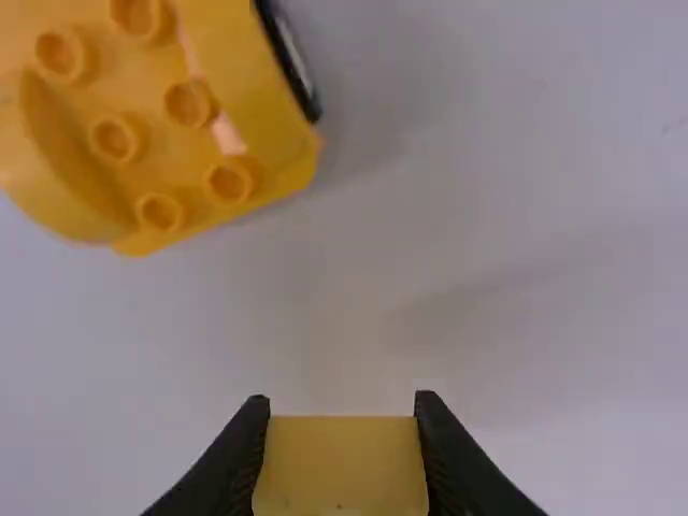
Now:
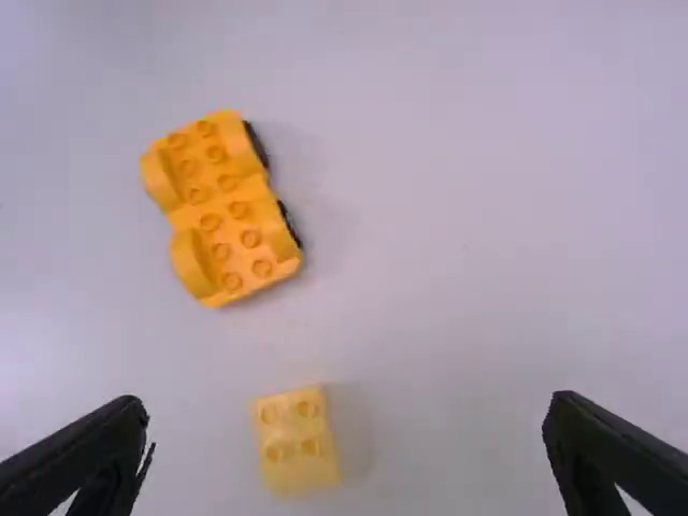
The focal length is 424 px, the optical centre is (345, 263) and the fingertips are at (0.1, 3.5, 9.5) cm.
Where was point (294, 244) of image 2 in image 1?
[301, 120]
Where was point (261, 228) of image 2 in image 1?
[214, 85]
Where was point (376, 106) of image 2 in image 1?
out of view
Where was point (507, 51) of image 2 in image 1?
out of view
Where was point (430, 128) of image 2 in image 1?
out of view
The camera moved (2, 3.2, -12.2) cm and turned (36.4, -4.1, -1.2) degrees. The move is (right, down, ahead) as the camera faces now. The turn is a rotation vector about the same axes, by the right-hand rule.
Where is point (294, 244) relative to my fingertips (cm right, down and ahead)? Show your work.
In image 1: (301, 120)
Lens distortion: small
Without the rotation = (301, 120) rotated by (-36.4, 4.1, 1.2) degrees = (333, 398)
Disparity in y = 398 - 244 = 154 px
Pixels from centre = 398 - 263 = 135 px
Depth = (focal length * move down - pixels from centre * move ahead) / disparity = (424 * 3.2 - 135 * (-12.2)) / 154 = (1356.8 - (-1647)) / 154 = 3003.8 / 154 = 19.5 cm
Right of the camera = (x - centre x) * depth / focal length = (294 - 345) * 19.5 / 424 = -2.3 cm
Down from the camera = (y - centre y) * depth / focal length = (244 - 263) * 19.5 / 424 = -0.9 cm
From the fingertips = (right, down, depth) - fingertips = (-2.3, -0.9, 19.5) - (0.1, 3.5, 9.5) = (-2.4, -4.4, 10.0) cm
Between the fingers? no
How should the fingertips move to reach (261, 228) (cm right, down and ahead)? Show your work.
In image 1: (214, 85)
Lens distortion: small
Without the rotation = (214, 85) rotated by (-36.4, 4.1, 1.2) degrees = (254, 364)
Disparity in y = 364 - 228 = 136 px
Pixels from centre = 364 - 263 = 101 px
Depth = (focal length * move down - pixels from centre * move ahead) / disparity = (424 * 3.2 - 101 * (-12.2)) / 136 = (1356.8 - (-1232.2)) / 136 = 2589 / 136 = 19.0 cm
Right of the camera = (x - centre x) * depth / focal length = (261 - 345) * 19.0 / 424 = -3.8 cm
Down from the camera = (y - centre y) * depth / focal length = (228 - 263) * 19.0 / 424 = -1.6 cm
From the fingertips = (right, down, depth) - fingertips = (-3.8, -1.6, 19.0) - (0.1, 3.5, 9.5) = (-3.9, -5.1, 9.5) cm
Between the fingers? no
